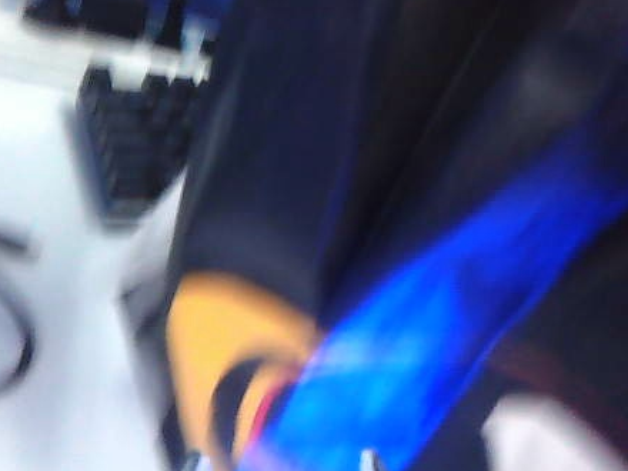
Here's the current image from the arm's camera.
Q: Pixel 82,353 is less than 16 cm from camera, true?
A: no
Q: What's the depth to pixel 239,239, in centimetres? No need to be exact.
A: Approximately 16 cm.
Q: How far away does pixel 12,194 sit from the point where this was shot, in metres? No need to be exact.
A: Maybe 0.36 m.
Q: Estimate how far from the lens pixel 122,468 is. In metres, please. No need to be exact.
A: The camera is 0.26 m from pixel 122,468.
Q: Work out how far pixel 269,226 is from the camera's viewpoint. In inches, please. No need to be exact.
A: It's roughly 6 in from the lens.
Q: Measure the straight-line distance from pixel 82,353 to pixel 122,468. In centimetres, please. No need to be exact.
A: Straight line: 6 cm.
